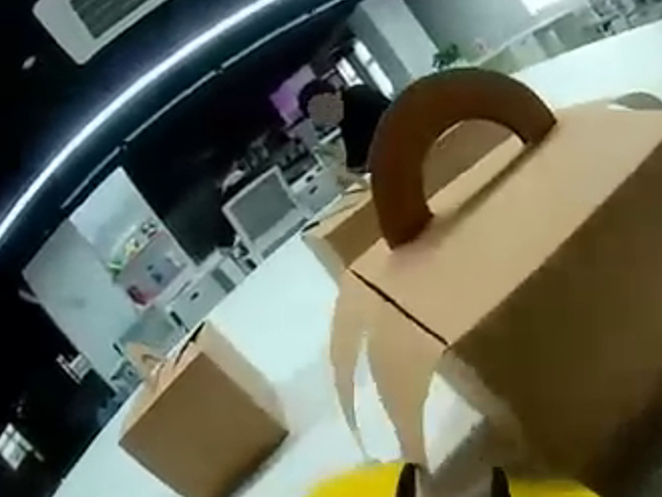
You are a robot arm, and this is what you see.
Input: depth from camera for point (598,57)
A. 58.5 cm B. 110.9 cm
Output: A. 58.5 cm
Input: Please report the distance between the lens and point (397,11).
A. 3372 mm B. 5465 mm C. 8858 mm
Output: B. 5465 mm
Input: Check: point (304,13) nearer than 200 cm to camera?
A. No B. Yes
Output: A. No
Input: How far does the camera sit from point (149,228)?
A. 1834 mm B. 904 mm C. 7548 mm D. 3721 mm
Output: D. 3721 mm
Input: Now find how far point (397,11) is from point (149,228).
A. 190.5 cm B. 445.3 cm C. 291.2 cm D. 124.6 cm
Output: B. 445.3 cm
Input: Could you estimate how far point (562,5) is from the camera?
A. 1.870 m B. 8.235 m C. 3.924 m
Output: C. 3.924 m
